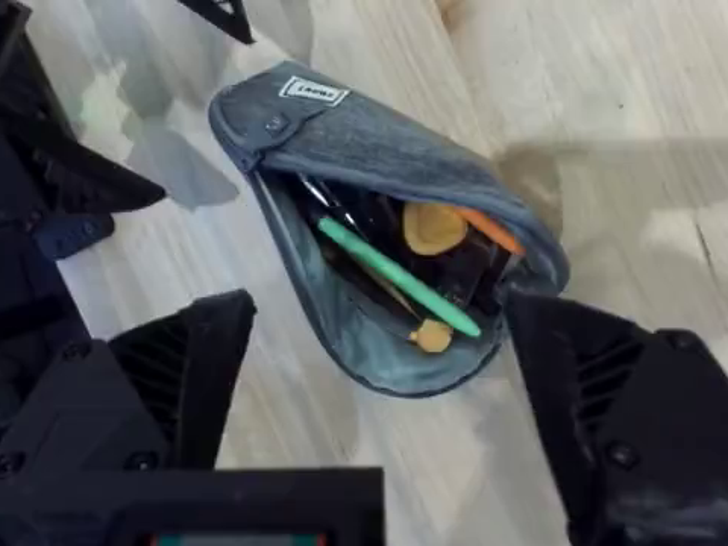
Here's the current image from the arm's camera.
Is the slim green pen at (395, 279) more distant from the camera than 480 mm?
No
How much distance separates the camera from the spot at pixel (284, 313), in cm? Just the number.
41.0
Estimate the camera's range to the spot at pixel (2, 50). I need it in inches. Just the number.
10.7
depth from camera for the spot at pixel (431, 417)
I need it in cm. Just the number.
39.2
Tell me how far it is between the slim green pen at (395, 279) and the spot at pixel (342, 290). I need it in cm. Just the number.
3.2
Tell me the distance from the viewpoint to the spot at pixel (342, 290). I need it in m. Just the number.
0.323
